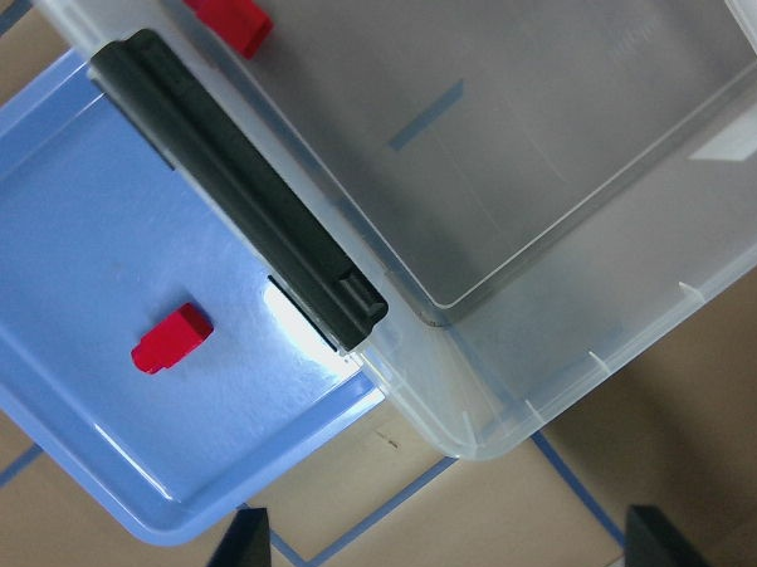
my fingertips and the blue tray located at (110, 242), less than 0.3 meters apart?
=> No
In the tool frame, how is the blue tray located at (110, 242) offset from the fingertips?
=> Left: 0.240 meters / up: 0.075 meters / forward: 0.296 meters
